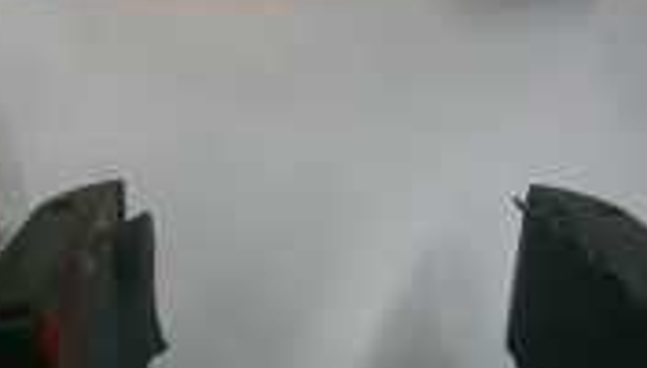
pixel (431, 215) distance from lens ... 14 cm
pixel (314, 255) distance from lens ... 13 cm
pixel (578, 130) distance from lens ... 16 cm
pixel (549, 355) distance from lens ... 9 cm
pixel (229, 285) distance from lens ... 13 cm
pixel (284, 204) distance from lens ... 14 cm
